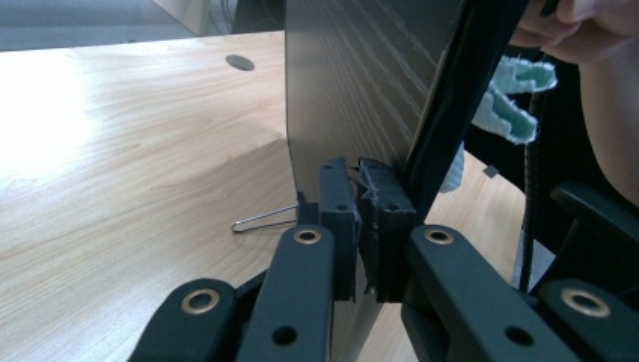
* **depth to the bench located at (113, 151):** 0.321 meters
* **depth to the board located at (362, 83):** 0.128 meters
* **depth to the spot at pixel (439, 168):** 0.084 meters
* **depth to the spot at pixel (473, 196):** 0.525 meters
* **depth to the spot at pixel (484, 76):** 0.068 meters
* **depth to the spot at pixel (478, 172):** 0.591 meters
